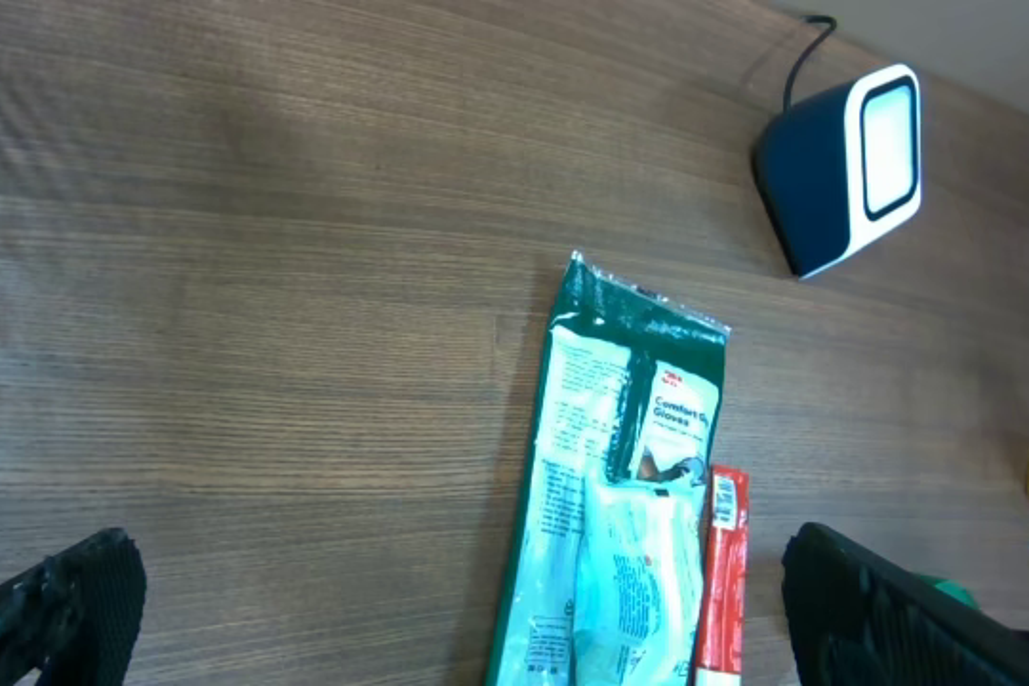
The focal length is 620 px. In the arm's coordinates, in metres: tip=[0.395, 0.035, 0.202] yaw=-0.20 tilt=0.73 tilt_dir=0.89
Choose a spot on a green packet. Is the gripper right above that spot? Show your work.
Green packet: pixel (635, 349)
Spot straight below the gripper: (286, 491)
Gap right in the image ≈ 0.197 m
Gap up in the image ≈ 0.081 m
Image right, in the arm's axes = (cos(yaw), sin(yaw)) = (cos(-0.20), sin(-0.20)) = (0.980, -0.199)
Image up, in the arm's axes = (-sin(yaw), cos(yaw)) = (0.199, 0.980)
Move = gap right * image right + gap up * image up = 0.197 * (0.980, -0.199) + 0.081 * (0.199, 0.980) = (0.209, 0.040) m
New position = tip + move = (0.395, 0.035) + (0.209, 0.040) = (0.604, 0.075) m
Distance to move = sqrt(0.209^2 + 0.040^2) = 0.213 m
Lined up (within 0.02 m)? 0.213 >= 0.02, so no
